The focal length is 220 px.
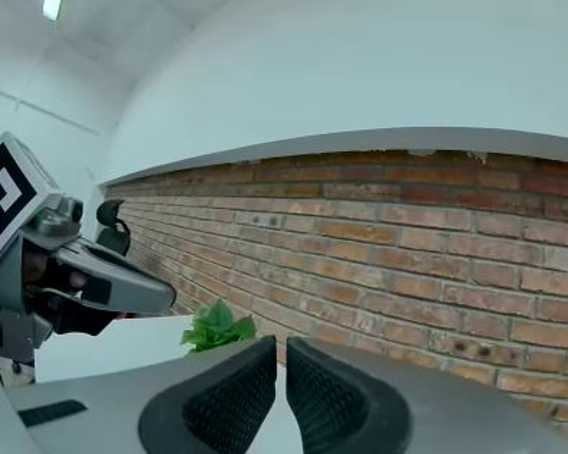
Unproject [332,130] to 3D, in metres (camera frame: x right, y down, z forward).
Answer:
(0.132, -0.263, 0.557)

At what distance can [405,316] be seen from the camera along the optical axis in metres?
0.481

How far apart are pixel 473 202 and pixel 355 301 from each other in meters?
0.402

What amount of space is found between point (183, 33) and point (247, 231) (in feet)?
8.906

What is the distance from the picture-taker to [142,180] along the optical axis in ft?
5.939

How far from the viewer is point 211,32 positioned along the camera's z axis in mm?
1349

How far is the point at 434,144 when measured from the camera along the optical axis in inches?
18.54

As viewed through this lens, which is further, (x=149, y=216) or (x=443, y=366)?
(x=149, y=216)

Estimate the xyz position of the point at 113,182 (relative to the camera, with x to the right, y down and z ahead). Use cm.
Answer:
(-205.4, -53.9, 218.8)

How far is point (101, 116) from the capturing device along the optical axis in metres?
2.600

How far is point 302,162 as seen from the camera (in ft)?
2.536

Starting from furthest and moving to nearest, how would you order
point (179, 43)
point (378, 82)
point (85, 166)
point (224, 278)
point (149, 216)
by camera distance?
1. point (85, 166)
2. point (179, 43)
3. point (149, 216)
4. point (224, 278)
5. point (378, 82)

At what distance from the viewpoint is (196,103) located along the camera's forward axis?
1087 millimetres

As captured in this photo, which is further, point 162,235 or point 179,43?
point 179,43

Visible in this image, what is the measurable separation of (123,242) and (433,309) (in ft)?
5.105

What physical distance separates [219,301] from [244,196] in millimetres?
510

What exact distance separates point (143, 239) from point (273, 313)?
51.59 inches

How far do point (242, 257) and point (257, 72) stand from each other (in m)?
0.783

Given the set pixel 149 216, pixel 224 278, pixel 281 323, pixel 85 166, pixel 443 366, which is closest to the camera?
pixel 443 366

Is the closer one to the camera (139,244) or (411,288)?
(411,288)

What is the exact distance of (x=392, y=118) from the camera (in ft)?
1.526

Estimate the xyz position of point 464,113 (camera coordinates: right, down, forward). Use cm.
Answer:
(40.0, -25.0, 36.8)

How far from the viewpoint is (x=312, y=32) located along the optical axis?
2.240 ft
